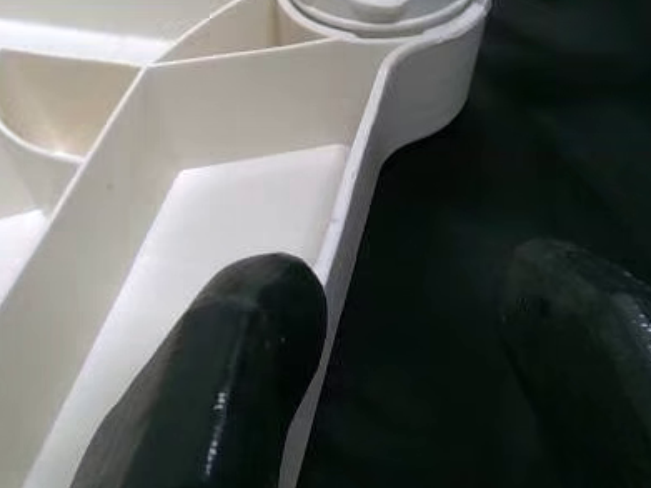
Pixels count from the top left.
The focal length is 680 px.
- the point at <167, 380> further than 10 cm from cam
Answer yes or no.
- No.
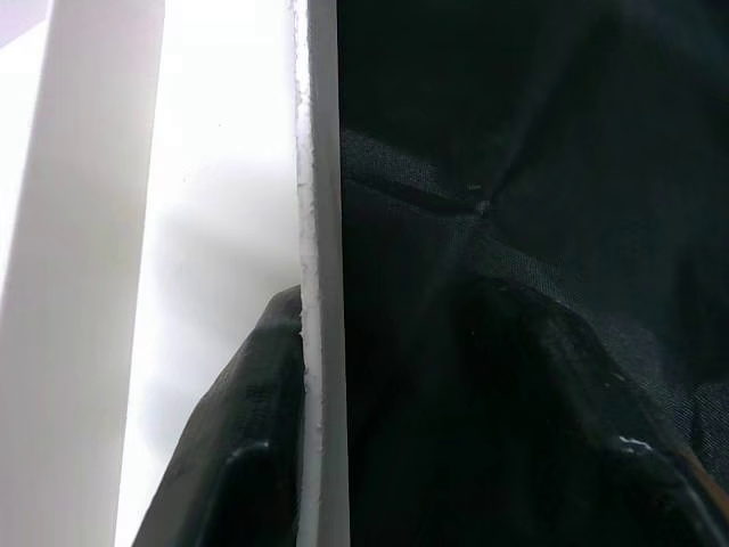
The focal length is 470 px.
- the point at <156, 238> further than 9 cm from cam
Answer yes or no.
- Yes.
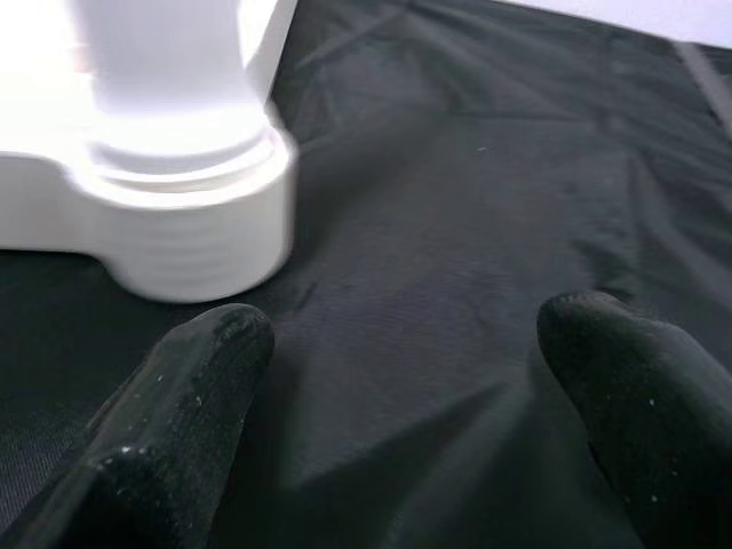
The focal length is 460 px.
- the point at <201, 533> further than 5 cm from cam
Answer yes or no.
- Yes.
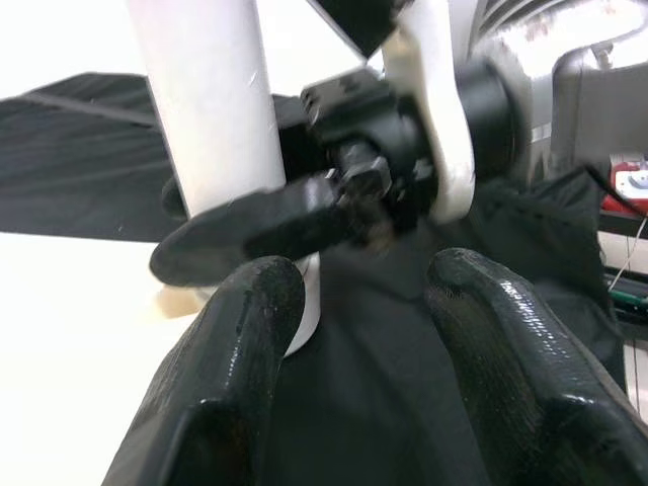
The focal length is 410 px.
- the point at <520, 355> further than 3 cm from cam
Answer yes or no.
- Yes.
